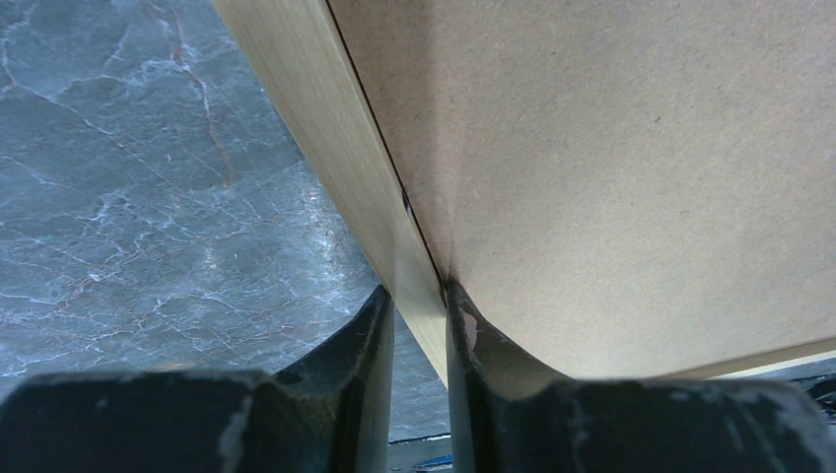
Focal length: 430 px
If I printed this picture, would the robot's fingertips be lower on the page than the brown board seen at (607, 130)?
yes
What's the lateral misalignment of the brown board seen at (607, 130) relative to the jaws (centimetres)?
right 4.8 cm
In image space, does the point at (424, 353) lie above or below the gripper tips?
below
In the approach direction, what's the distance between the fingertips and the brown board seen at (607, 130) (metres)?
~0.009 m
